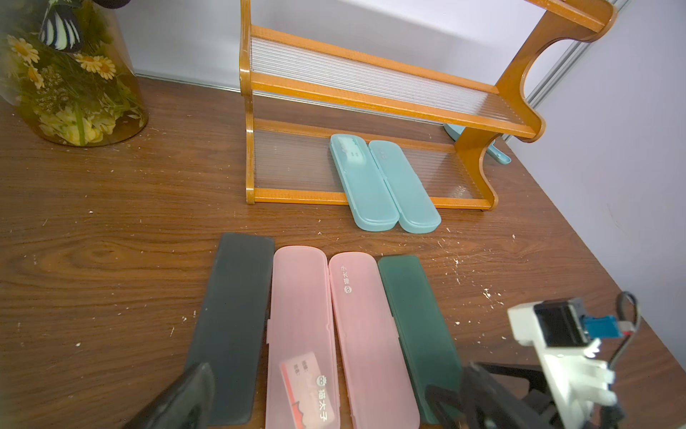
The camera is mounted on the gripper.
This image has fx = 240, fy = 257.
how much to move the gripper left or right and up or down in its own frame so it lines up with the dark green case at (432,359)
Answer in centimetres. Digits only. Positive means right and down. 10.9, 17.5
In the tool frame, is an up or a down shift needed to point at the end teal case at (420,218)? down
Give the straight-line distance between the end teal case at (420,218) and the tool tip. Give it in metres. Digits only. 0.335
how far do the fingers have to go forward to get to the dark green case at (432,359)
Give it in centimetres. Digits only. 13.3
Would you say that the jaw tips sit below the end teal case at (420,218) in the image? yes
